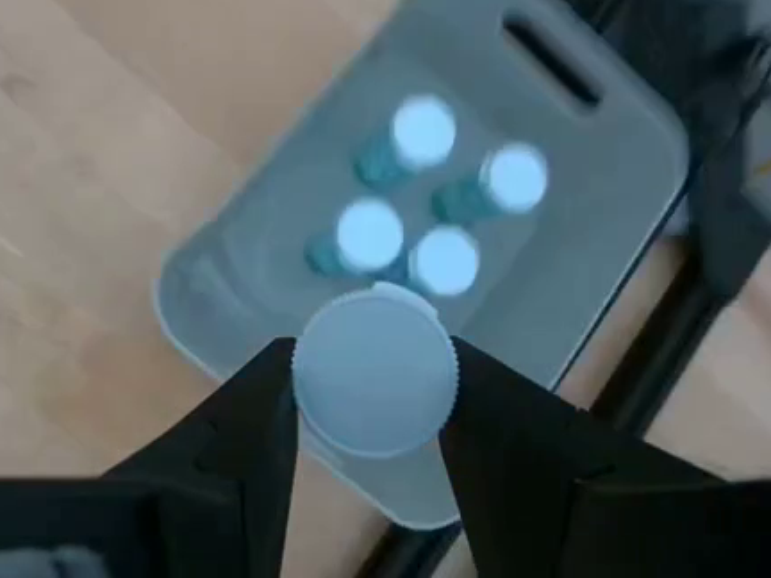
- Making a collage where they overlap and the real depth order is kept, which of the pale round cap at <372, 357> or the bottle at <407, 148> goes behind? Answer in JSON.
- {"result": "the bottle"}
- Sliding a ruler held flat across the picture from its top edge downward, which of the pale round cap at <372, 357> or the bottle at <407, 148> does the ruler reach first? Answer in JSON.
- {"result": "the bottle"}
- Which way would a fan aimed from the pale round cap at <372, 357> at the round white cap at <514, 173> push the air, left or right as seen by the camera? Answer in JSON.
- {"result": "right"}
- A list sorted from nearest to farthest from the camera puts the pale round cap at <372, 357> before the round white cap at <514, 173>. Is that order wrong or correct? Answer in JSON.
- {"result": "correct"}
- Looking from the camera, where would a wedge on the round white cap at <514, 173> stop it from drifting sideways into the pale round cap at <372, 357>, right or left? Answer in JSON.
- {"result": "left"}
